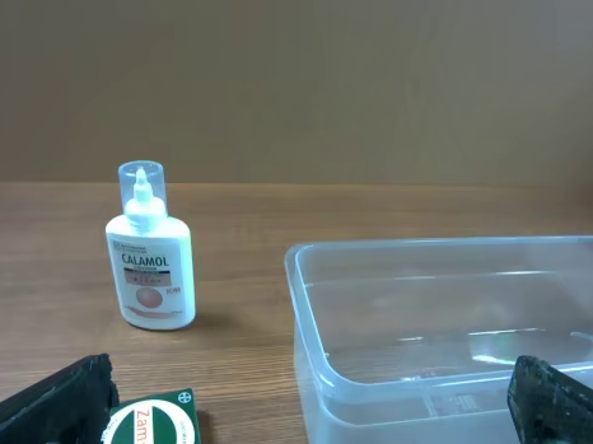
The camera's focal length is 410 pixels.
If a crop mistakenly cut the part of the container near (424, 312) out of the photo, which half was kept, right or left?
A. right
B. left
Answer:
B.
Shifting the gripper to the camera's left: is that moving closer to the small Calamol bottle near (148, 235)?
A. no
B. yes
Answer:
B.
Pushing the small Calamol bottle near (148, 235) leftward: does that bring it nearer the image centre?
A. no
B. yes
Answer:
A.
